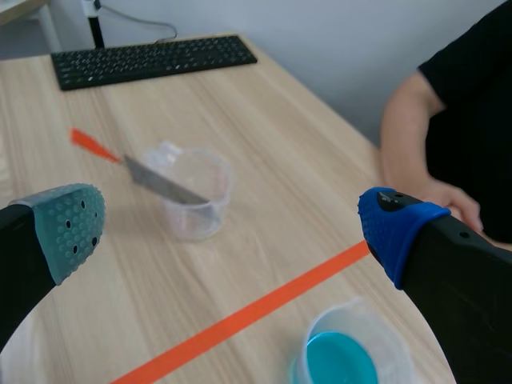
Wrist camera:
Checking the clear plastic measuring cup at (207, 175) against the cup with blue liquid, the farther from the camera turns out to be the clear plastic measuring cup.
